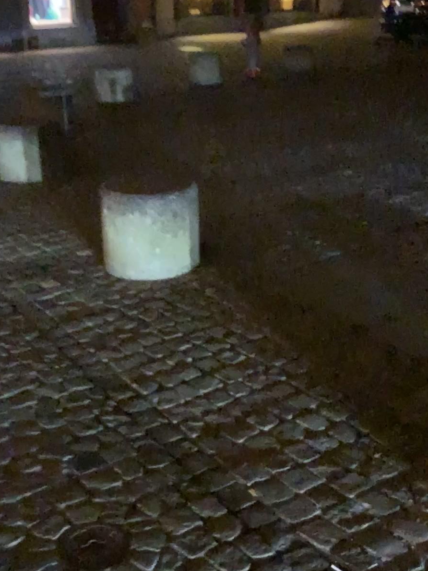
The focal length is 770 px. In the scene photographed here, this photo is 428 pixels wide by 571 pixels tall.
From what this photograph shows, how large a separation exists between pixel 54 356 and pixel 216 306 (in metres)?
0.79

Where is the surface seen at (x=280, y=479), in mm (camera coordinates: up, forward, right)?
(-563, 2219, 195)

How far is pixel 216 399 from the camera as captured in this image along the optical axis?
2635 mm

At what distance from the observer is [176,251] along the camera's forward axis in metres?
3.73

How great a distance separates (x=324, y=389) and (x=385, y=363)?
303 mm

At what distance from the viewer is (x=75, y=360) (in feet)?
9.55

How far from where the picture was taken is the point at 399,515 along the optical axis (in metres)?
2.06

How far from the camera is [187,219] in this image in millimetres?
3765

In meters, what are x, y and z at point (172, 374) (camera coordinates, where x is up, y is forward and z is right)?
(-0.33, 2.80, -0.15)

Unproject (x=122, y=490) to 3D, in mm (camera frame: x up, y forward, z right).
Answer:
(-582, 2150, -260)

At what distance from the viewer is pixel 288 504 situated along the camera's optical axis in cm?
211

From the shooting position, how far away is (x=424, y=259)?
3.85 metres

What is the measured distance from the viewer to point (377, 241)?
4.11m

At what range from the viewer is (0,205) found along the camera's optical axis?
489cm
